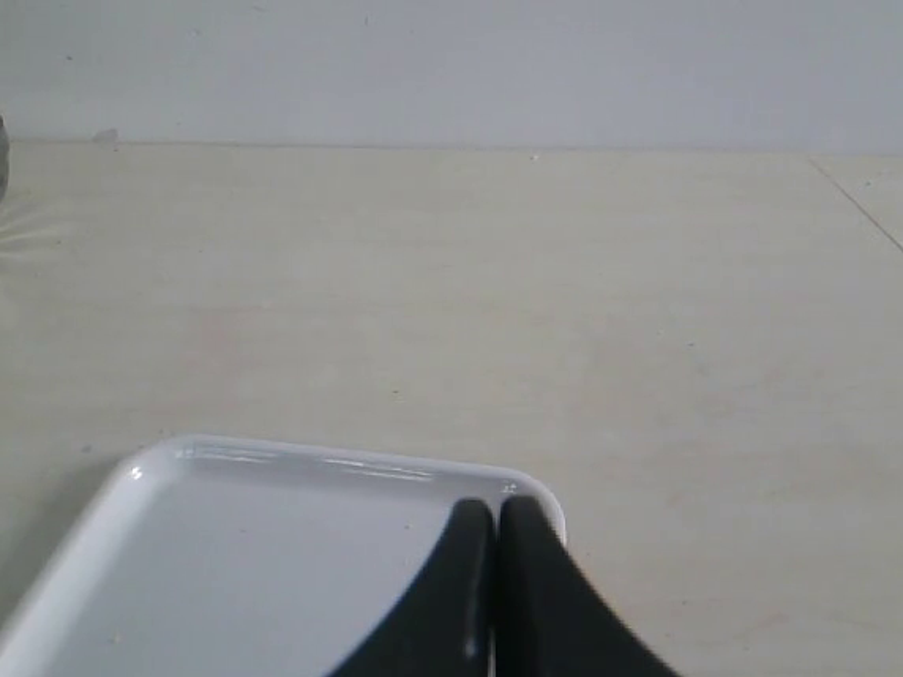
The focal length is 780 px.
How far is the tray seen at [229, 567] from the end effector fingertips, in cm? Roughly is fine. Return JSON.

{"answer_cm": 23}

